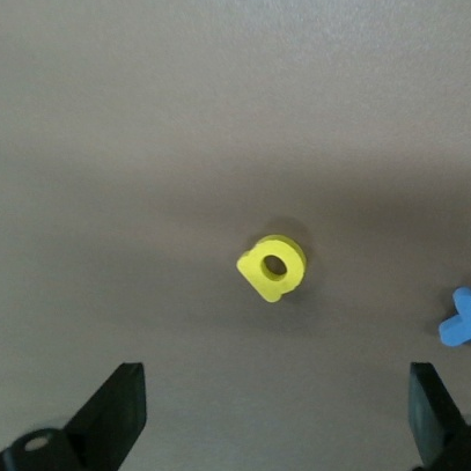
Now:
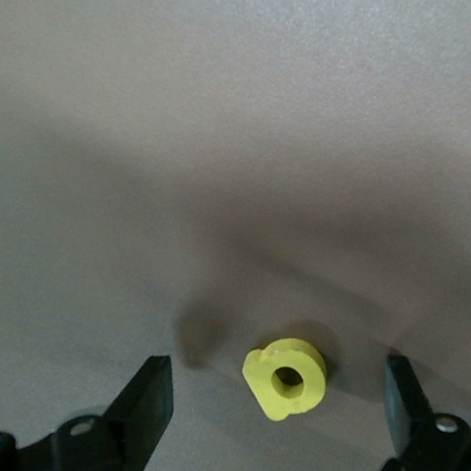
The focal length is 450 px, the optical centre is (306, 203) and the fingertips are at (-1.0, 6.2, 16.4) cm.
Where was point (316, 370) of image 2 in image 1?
[295, 256]
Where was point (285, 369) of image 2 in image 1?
[270, 257]
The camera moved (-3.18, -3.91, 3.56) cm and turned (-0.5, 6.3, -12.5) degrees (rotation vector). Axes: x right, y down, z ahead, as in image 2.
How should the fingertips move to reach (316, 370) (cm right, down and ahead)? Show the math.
In image 1: (295, 256)
Lens distortion: small
With the camera's turn undone = (295, 256) rotated by (0.5, -6.3, 12.5) degrees = (235, 243)
Parallax in y = 243 - 370 = -127 px
Pixels from centre = 243 - 203 = 40 px
Depth = (focal length * move down - pixels from centre * move ahead) / parallax = (450 * (-3.91) - 40 * 3.56) / (-127) = (-1759.5 - 142.4) / (-127) = -1901.9 / (-127) = 15.0 cm
Right of the camera = (x - centre x) * depth / focal length = (316 - 306) * 15.0 / 450 = 0.3 cm
Down from the camera = (y - centre y) * depth / focal length = (370 - 203) * 15.0 / 450 = 5.6 cm
Offset = (right, down, depth) - fingertips = (0.3, 5.6, 15.0) - (-1.0, 6.2, 16.4) = (1.3, -0.6, -1.4) cm
Between the fingers? yes
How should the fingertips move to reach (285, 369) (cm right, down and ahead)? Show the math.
In image 1: (270, 257)
Lens distortion: small
With the camera's turn undone = (270, 257) rotated by (0.5, -6.3, 12.5) degrees = (209, 239)
Parallax in y = 239 - 369 = -130 px
Pixels from centre = 239 - 203 = 36 px
Depth = (focal length * move down - pixels from centre * move ahead) / parallax = (450 * (-3.91) - 36 * 3.56) / (-130) = (-1759.5 - 128.16) / (-130) = -1887.66 / (-130) = 14.5 cm
Right of the camera = (x - centre x) * depth / focal length = (285 - 306) * 14.5 / 450 = -0.7 cm
Down from the camera = (y - centre y) * depth / focal length = (369 - 203) * 14.5 / 450 = 5.3 cm
Offset = (right, down, depth) - fingertips = (-0.7, 5.3, 14.5) - (-1.0, 6.2, 16.4) = (0.3, -0.9, -1.9) cm
Between the fingers? yes
